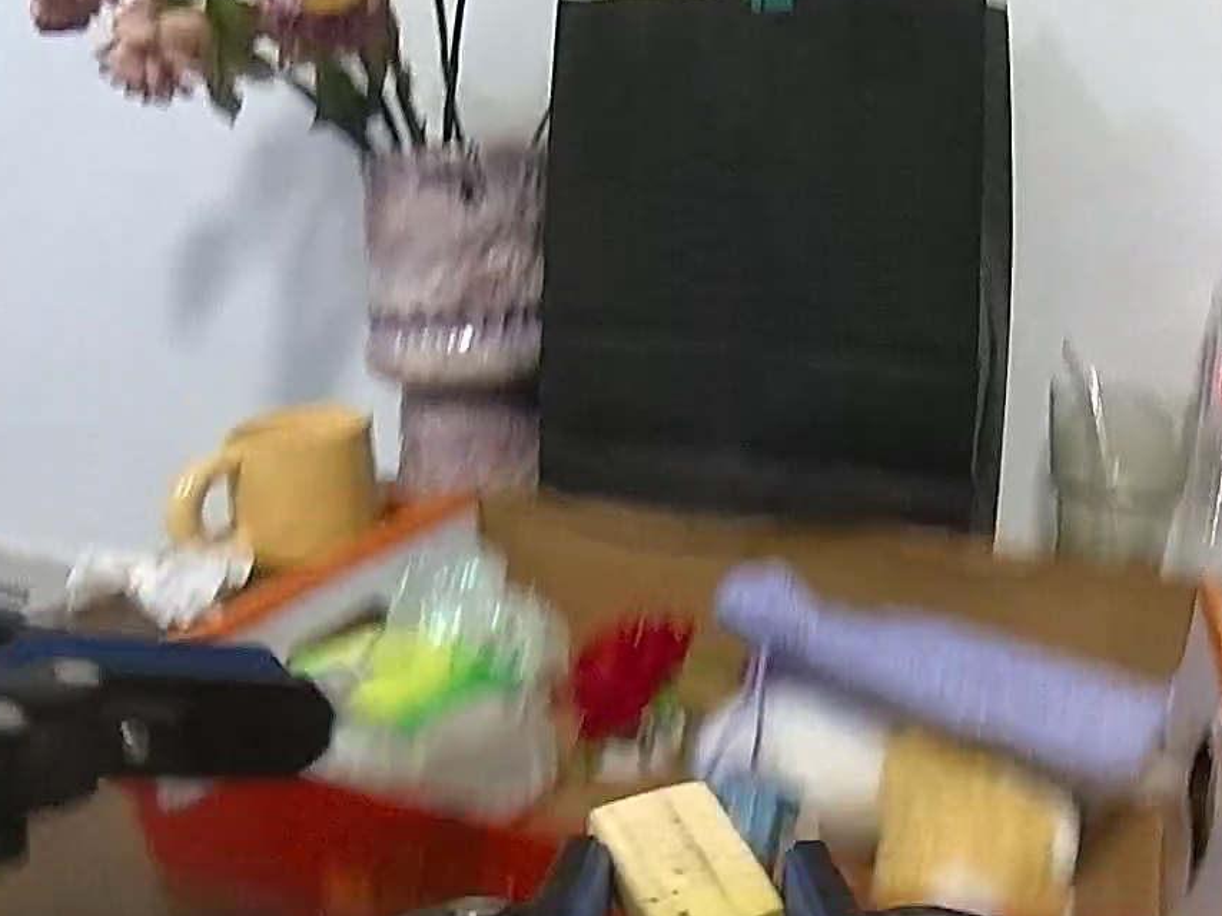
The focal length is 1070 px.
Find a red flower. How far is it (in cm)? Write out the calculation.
Location: (631, 670)
Edge pixels: (577, 735), (661, 615)
Apparent size = sqrt((661 - 577)**2 + (735 - 615)**2) = 146 px
Actual size ~ 5.3 cm
Depth = focal length * actual size / apparent size = 1070 * 5.3 / 146 = 38.8 cm
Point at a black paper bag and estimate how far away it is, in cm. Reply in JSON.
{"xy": [767, 241], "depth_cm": 52.9}
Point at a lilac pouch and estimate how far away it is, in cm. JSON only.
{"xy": [953, 677], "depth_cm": 31.1}
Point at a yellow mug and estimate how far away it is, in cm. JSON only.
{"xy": [288, 477], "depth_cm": 58.7}
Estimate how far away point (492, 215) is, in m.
0.593
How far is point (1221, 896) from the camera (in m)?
0.235
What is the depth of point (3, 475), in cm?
108.5
